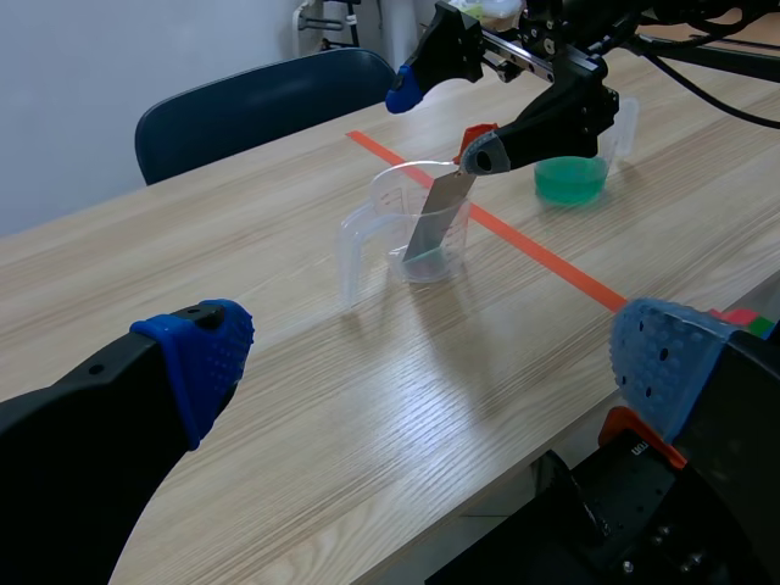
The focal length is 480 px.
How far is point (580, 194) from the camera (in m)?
0.51
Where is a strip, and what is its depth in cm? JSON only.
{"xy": [534, 250], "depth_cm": 46.6}
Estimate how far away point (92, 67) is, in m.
1.01
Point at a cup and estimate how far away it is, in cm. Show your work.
Position in the image: (394, 218)
Endpoints: (338, 246), (468, 208)
Apparent size = √((468 - 338)² + (246 - 208)²) = 135 px
Physical size ≈ 11.4 cm
Depth = focal length × physical size / apparent size = 480 × 11.4 / 135 = 40.5 cm
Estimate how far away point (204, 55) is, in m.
1.40
